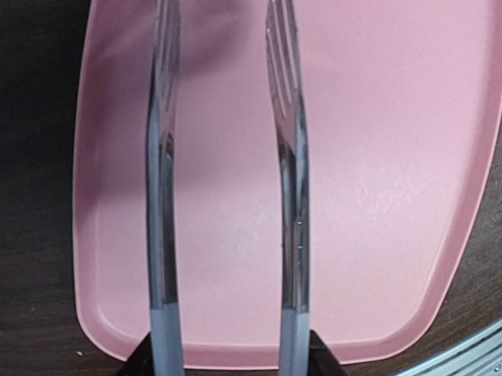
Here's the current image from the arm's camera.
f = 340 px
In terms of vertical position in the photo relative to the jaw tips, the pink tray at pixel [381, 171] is further up.
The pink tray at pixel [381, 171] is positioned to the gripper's right.
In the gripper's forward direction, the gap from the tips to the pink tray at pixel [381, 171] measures 90 mm.
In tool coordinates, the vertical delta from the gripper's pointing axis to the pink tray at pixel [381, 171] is 17 mm up.
